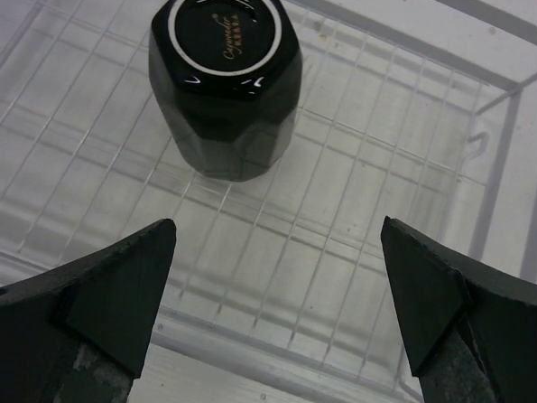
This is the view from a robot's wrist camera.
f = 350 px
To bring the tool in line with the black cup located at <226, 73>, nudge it left.
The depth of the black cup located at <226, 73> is 142 millimetres.
